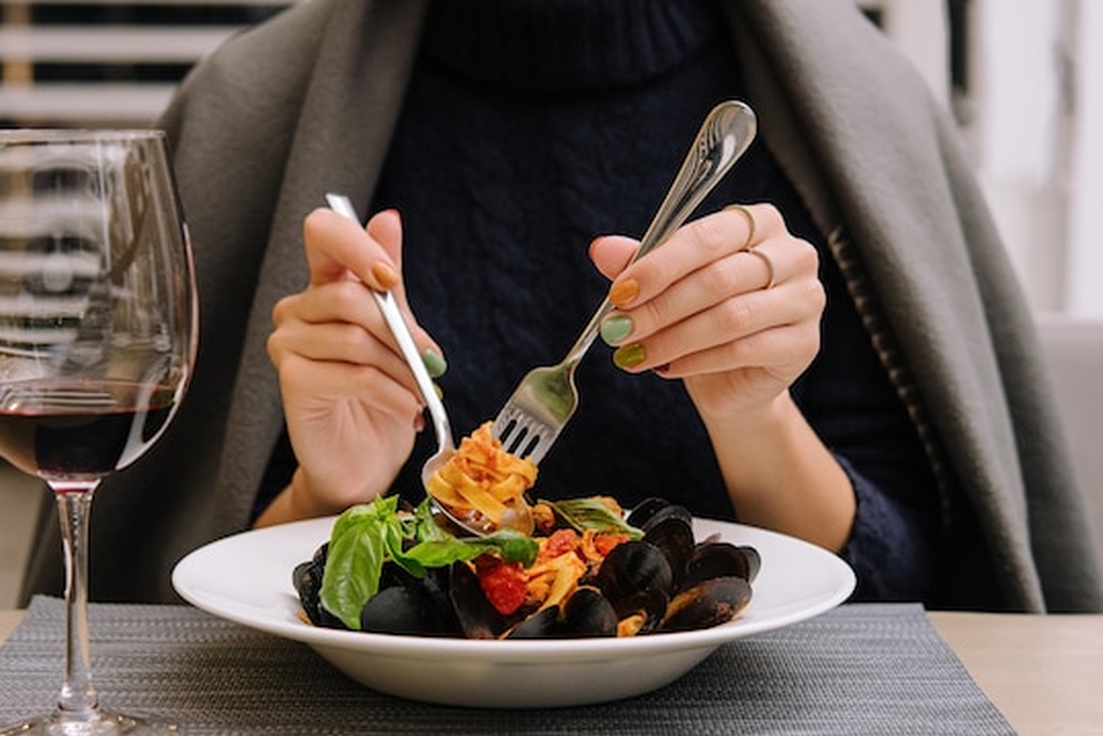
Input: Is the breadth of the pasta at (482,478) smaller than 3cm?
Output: No
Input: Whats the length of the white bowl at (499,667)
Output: I'd say 25.9cm.
